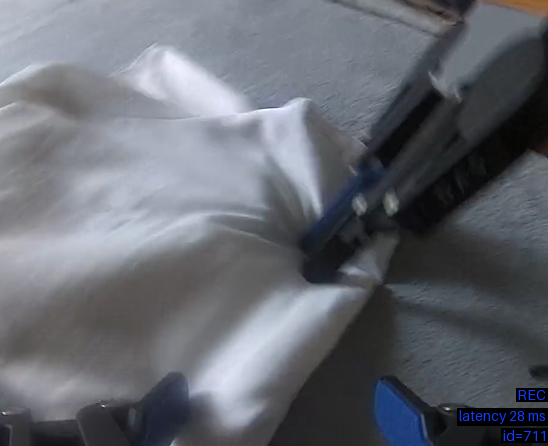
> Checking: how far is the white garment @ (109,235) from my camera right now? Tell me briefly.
Roughly 0.196 meters from the viewpoint.
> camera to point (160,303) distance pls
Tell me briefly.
About 0.180 meters from the camera.
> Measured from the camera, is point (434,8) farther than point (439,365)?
Yes
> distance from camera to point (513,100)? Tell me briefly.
Maybe 0.124 meters.
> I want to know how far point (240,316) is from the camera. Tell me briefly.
Depth: 0.184 meters.
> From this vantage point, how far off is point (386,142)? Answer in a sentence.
Point (386,142) sits about 0.191 meters away.
